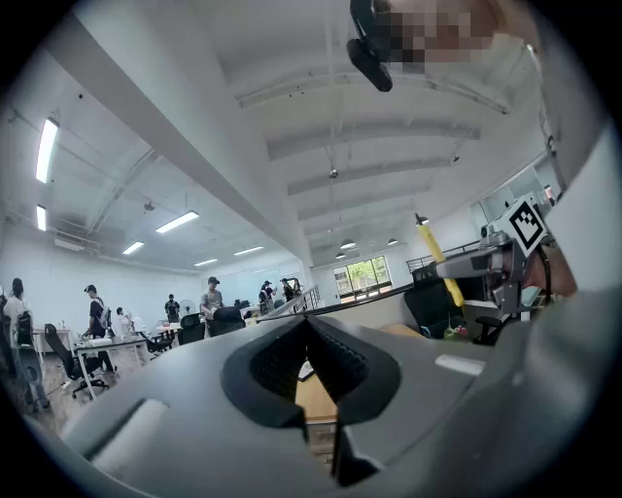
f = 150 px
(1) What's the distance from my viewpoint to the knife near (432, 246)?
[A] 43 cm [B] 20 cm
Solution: B
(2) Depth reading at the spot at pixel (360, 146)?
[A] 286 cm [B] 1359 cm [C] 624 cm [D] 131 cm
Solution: A
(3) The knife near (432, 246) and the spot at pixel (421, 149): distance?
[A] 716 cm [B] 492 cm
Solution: B
